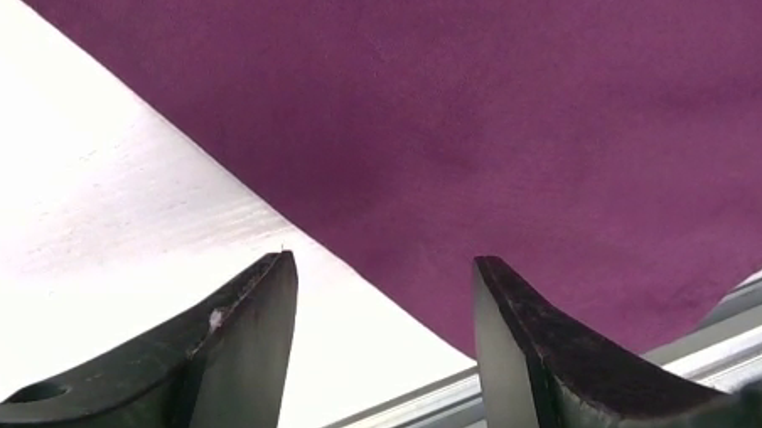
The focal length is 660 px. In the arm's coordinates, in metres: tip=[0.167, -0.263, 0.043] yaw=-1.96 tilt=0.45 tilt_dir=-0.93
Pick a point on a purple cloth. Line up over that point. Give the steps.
Purple cloth: at (599, 34)
Where the gripper would land: (356, 197)
Error right in the picture ≈ 0.064 m
Error up in the picture ≈ 0.040 m
Picture right, in the arm's axes = (cos(yaw), sin(yaw)) = (cos(-1.96), sin(-1.96)) = (-0.379, -0.925)
Picture up, in the arm's axes = (-sin(yaw), cos(yaw)) = (0.925, -0.379)
Move = error right × picture right + error up × picture up = 0.064 × (-0.379, -0.925) + 0.040 × (0.925, -0.379) = (0.013, -0.074) m
Target = tip + move = (0.167, -0.263) + (0.013, -0.074) = (0.180, -0.337) m
Distance to move = √(0.013² + (-0.074)²) = 0.075 m
Lined up before moving (within 0.02 m)? 0.075 ≥ 0.02, so no
